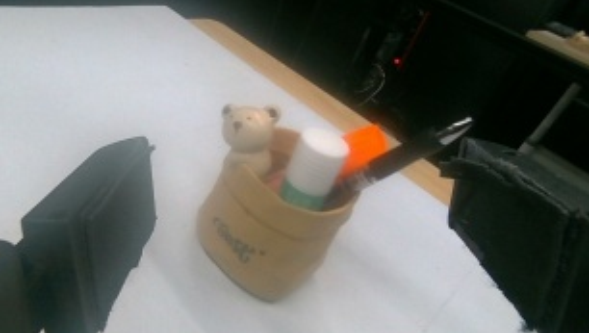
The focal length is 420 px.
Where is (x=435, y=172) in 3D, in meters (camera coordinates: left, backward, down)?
(-0.162, -0.492, 0.006)

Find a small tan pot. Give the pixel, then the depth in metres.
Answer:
(266,233), 0.222 metres

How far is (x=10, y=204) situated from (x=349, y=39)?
1.489 meters

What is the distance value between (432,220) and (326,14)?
51.69 inches

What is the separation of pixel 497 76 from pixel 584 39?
410 mm

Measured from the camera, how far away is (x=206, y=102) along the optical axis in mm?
413

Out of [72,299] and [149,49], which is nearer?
[72,299]

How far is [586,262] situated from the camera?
2.82 inches

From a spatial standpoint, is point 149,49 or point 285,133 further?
point 149,49

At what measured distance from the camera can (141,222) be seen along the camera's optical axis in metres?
0.090

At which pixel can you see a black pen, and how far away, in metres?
(401,154), 0.211 metres

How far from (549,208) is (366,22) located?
1598 millimetres

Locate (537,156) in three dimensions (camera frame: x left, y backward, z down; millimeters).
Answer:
(-835, -1488, -34)

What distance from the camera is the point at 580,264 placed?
0.072 meters

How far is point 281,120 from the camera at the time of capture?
1.433ft

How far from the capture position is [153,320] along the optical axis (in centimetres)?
21.9

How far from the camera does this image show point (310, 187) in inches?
8.31

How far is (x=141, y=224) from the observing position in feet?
0.295

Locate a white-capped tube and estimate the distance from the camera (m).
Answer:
(314, 168), 0.205 m

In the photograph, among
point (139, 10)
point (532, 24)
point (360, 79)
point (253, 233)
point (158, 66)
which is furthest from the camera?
point (360, 79)
